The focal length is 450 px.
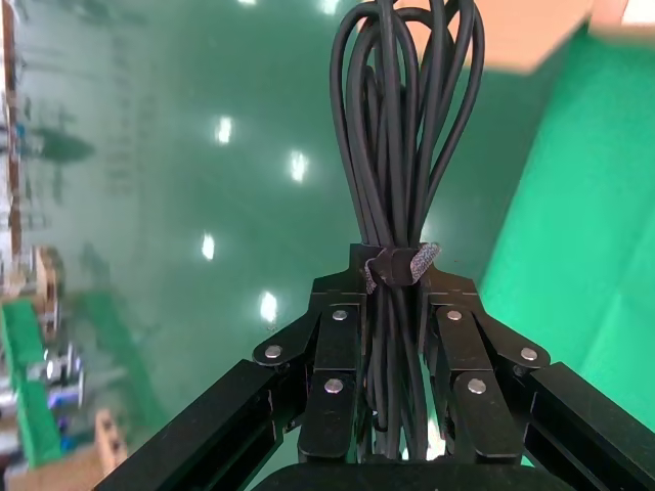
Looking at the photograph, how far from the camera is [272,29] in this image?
647mm

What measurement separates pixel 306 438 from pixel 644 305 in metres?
0.362

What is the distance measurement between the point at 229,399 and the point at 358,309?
4.5 cm

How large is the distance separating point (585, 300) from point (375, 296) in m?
0.304

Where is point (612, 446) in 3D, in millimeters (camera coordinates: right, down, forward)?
(53, 37, 77)

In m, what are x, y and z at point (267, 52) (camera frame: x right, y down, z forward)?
(-0.086, -0.282, 0.662)

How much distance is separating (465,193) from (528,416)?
0.367 metres

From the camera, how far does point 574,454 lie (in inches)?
3.41

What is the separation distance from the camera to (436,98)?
5.54 inches

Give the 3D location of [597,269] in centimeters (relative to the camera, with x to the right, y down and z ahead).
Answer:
(22.9, 2.0, 35.9)

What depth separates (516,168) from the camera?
0.399 meters

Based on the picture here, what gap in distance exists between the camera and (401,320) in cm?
14.9

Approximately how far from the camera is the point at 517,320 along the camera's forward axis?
16.41 inches

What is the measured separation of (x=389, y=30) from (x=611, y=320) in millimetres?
337

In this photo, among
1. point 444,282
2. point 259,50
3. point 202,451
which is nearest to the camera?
point 202,451

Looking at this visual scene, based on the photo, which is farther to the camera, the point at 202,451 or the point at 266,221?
the point at 266,221

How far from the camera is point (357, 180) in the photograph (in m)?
0.154

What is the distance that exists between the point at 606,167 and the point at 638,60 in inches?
3.21

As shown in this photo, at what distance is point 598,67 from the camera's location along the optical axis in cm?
33.9

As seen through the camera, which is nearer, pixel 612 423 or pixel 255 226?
pixel 612 423

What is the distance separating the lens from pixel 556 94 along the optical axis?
0.366 m

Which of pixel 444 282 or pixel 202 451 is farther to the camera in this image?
pixel 444 282

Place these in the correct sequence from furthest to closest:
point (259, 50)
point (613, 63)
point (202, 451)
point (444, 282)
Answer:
point (259, 50), point (613, 63), point (444, 282), point (202, 451)
